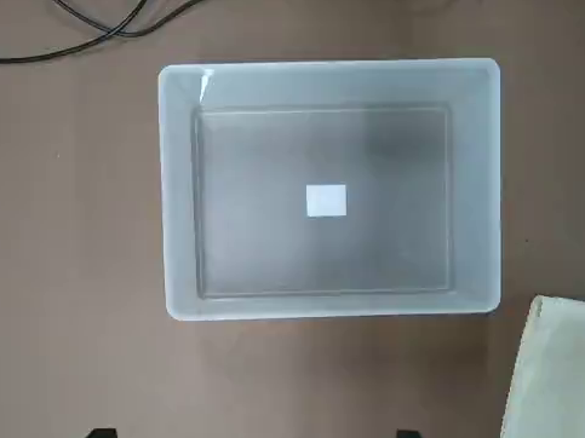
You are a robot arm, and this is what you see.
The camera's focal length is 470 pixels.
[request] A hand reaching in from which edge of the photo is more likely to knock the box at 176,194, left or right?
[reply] left
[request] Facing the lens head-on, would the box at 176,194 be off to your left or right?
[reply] right
